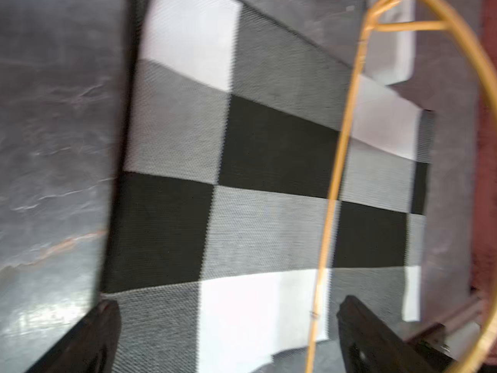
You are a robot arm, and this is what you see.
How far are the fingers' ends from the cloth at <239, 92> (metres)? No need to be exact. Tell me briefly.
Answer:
About 0.17 m straight-line.
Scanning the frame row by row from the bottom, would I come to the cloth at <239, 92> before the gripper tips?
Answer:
No.
